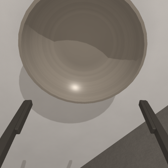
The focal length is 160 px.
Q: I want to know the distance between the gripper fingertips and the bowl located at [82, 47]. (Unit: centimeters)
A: 10.3 centimetres.
